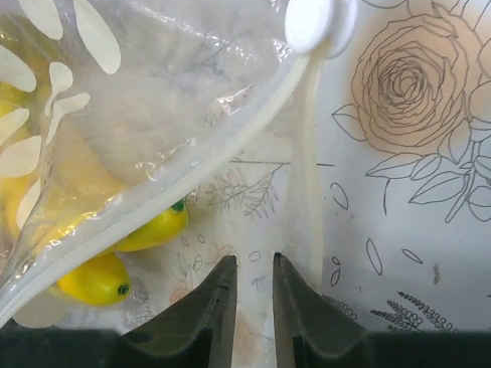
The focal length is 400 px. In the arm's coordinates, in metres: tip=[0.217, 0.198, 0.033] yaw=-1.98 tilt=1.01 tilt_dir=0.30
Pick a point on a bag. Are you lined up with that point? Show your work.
Bag: at (120, 94)
Spot straight below the gripper: (291, 254)
Offset right in the picture: about -0.113 m
Offset up in the picture: about 0.073 m
Picture right, in the arm's axes = (cos(yaw), sin(yaw)) = (cos(-1.98), sin(-1.98)) = (-0.398, -0.917)
Picture up, in the arm's axes = (-sin(yaw), cos(yaw)) = (0.917, -0.398)
Move = offset right * picture right + offset up * picture up = -0.113 * (-0.398, -0.917) + 0.073 * (0.917, -0.398) = (0.112, 0.075) m
Goal = tip + move = (0.217, 0.198) + (0.112, 0.075) = (0.329, 0.273) m
Distance to move = sqrt(0.112^2 + 0.075^2) = 0.135 m
Lined up (within 0.02 m)? 0.135 >= 0.02, so no
